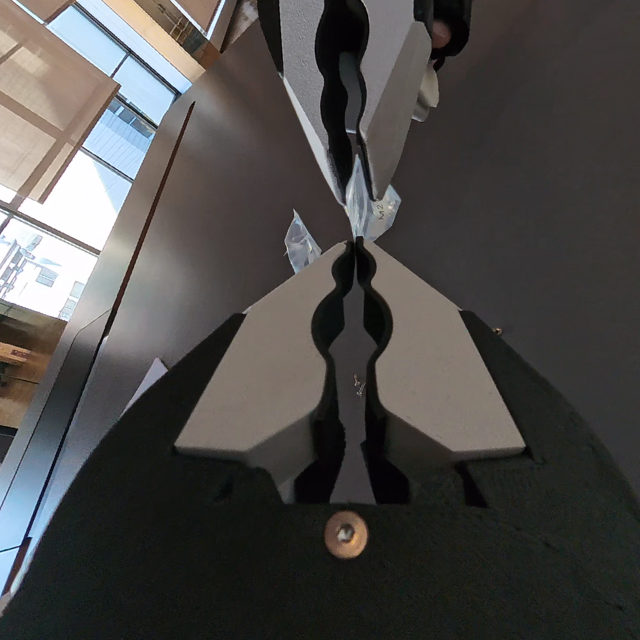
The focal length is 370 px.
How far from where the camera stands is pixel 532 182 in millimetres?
172

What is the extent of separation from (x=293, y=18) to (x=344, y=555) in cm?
18.8

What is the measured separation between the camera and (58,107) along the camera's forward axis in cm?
409.1

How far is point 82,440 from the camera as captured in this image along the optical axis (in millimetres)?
400

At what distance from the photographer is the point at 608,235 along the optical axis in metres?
0.14

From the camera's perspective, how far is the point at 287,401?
77 mm

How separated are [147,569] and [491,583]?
0.04 m

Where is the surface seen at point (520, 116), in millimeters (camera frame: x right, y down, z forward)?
(118, -119, 192)

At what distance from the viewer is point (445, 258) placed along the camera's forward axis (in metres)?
0.19

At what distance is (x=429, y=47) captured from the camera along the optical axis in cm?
12.6

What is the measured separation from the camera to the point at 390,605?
0.156 feet

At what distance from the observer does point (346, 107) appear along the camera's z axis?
6.10 inches

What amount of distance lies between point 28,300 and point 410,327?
4282 millimetres

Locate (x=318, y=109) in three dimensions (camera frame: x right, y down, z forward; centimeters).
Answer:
(0.0, -8.7, 14.4)

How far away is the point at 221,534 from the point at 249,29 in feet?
3.21

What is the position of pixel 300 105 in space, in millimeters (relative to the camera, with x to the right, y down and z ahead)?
(-7, -92, 149)
